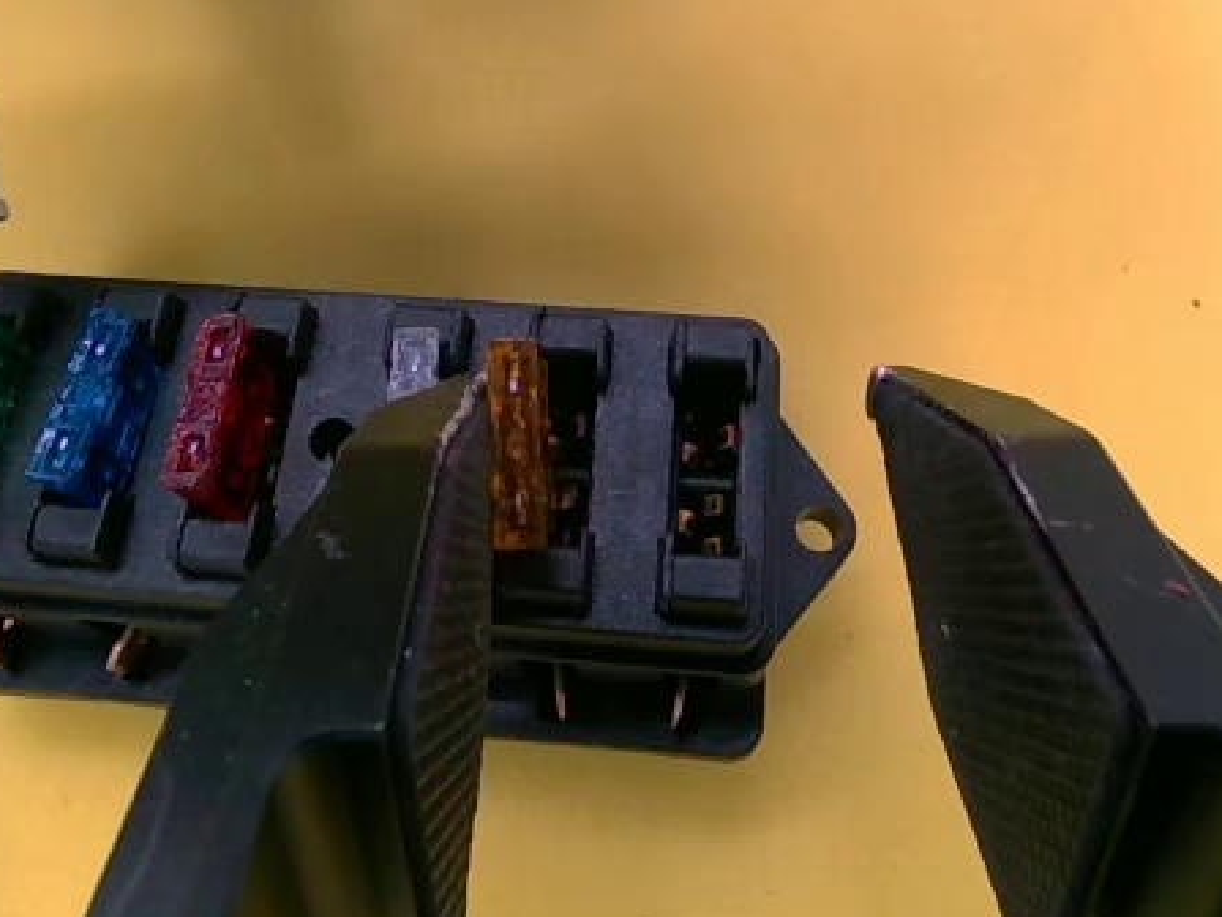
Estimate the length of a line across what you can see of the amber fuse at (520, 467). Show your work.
Real span ~ 2.1 cm
Edges: (516, 339), (523, 549)
Span in pixels = sqrt((523 - 516)**2 + (549 - 339)**2) = 210 px
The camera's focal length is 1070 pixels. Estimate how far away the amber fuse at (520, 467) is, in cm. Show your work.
Depth = focal length * real span / span in pixels = 1070 * 2.1 / 210 = 10.7 cm
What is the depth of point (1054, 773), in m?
0.066
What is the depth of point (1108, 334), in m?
0.146
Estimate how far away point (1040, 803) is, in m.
0.068
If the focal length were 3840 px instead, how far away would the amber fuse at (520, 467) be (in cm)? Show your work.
Depth = focal length * real span / span in pixels = 3840 * 2.1 / 210 = 38.4 cm
